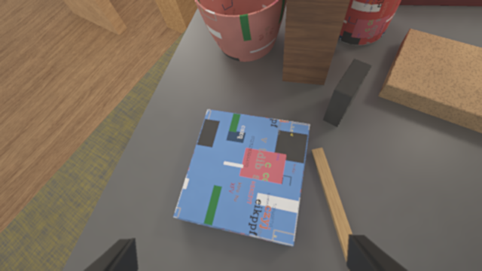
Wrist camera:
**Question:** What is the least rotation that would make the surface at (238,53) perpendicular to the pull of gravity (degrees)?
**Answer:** 76

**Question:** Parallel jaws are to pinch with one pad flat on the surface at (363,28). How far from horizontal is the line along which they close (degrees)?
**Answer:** 0

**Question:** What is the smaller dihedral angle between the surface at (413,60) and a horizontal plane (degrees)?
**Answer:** 0

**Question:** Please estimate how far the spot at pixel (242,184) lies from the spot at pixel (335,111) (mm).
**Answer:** 109

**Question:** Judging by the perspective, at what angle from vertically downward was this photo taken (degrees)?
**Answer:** 25

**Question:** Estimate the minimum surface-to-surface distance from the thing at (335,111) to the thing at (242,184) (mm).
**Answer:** 21

